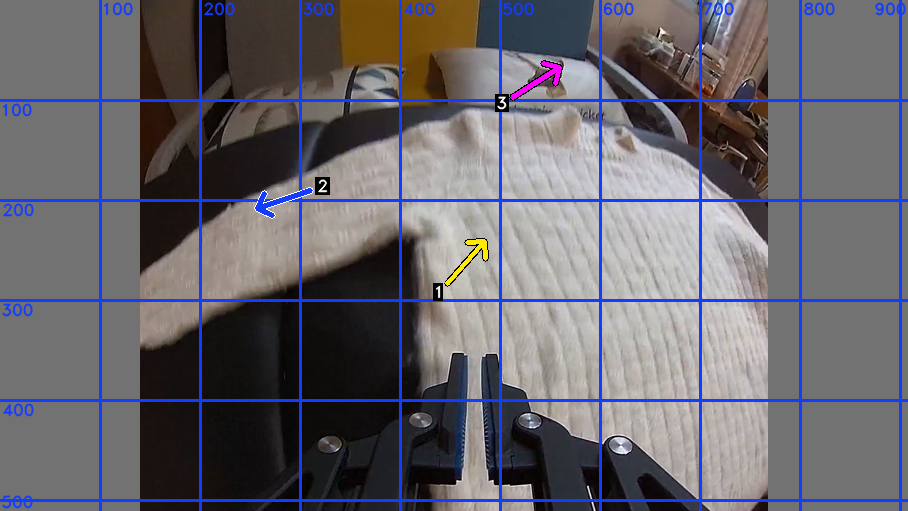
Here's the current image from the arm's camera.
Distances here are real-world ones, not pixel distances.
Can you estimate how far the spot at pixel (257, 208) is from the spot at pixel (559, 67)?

around 30.8 inches

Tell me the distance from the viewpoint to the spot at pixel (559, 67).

around 25.6 inches

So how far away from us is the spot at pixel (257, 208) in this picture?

around 9.5 inches

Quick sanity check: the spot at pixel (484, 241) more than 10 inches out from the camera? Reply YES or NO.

NO

